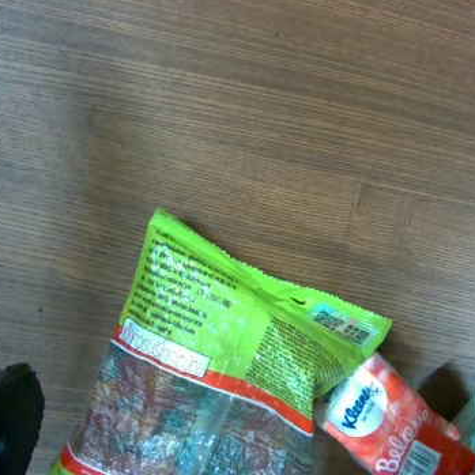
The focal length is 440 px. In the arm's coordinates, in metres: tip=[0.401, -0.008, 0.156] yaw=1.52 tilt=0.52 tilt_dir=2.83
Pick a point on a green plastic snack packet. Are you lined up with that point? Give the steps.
Green plastic snack packet: at (237, 343)
Where the gripper would land: (223, 308)
Error right in the image ≈ 0.007 m
Error up in the image ≈ -0.018 m
Image right, in the arm's axes = (cos(yaw), sin(yaw)) = (cos(1.52), sin(1.52)) = (0.051, 0.999)
Image up, in the arm's axes = (-sin(yaw), cos(yaw)) = (-0.999, 0.051)
Move = error right × image right + error up × image up = 0.007 × (0.051, 0.999) + (-0.018) × (-0.999, 0.051) = (0.018, 0.006) m
Target = tip + move = (0.401, -0.008) + (0.018, 0.006) = (0.419, -0.002) m
Distance to move = √(0.018² + 0.006²) = 0.019 m
Lined up (within 0.02 m)? 0.019 < 0.02, so yes
